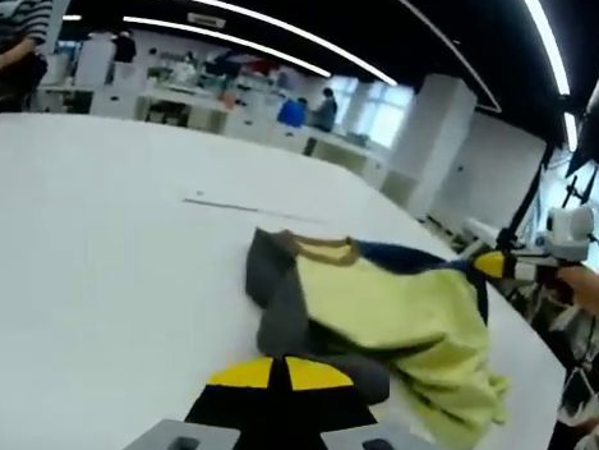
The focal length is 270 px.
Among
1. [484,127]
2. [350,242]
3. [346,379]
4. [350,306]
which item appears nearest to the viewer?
[346,379]

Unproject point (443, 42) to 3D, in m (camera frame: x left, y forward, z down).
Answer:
(-1.910, 2.552, -2.384)

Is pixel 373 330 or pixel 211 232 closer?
pixel 373 330

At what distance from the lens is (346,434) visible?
58 millimetres

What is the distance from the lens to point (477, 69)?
8.919ft

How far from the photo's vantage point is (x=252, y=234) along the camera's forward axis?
38.0 centimetres

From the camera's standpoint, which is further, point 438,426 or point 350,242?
point 350,242

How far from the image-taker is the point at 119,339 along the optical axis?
0.157 metres

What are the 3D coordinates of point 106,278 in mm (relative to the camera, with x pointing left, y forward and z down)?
(178, 201, 46)

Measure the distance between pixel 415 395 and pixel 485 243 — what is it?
2.098 m

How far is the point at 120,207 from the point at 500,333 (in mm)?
676

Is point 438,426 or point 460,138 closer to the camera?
point 438,426

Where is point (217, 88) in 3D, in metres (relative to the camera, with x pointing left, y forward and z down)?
(1.590, 4.834, -2.794)

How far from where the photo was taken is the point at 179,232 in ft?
1.033

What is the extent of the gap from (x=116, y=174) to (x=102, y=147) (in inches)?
7.02

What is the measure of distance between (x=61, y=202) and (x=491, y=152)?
509.7 cm

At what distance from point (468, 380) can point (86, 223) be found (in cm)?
44.3

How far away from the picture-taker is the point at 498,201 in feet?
11.406

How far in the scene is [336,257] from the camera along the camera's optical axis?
15.57 inches

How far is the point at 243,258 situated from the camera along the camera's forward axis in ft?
1.037

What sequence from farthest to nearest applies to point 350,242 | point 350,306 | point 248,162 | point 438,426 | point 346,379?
point 248,162, point 350,242, point 350,306, point 438,426, point 346,379

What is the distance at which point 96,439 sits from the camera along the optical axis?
0.284 ft

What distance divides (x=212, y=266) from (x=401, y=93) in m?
5.314
